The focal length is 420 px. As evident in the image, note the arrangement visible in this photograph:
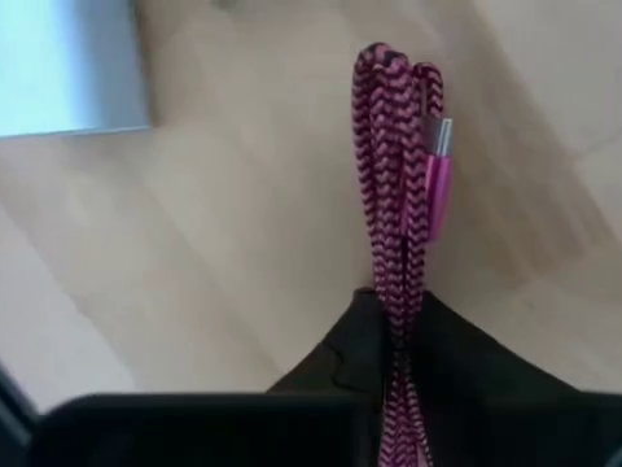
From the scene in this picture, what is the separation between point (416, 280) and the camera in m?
0.089

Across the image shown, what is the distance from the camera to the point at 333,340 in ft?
0.248

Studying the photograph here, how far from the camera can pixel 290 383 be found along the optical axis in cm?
6.2

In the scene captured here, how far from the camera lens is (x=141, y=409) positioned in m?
0.036

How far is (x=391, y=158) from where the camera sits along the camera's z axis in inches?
3.38

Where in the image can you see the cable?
(399, 221)

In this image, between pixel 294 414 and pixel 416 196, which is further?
pixel 416 196

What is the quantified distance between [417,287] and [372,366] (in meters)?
0.028

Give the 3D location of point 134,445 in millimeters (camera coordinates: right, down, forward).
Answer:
(-15, 18, 37)

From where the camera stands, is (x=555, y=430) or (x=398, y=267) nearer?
(x=555, y=430)

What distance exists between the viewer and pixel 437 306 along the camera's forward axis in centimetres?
8.9

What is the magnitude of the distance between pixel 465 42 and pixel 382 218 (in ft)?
0.132

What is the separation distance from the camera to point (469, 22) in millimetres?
83

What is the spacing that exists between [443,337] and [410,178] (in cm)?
3.3

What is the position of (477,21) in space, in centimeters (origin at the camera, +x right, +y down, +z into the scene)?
(3.4, -4.3, 8.3)

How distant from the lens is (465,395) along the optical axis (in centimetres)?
5.9

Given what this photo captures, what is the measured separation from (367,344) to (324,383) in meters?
0.015

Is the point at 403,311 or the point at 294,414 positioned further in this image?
the point at 403,311
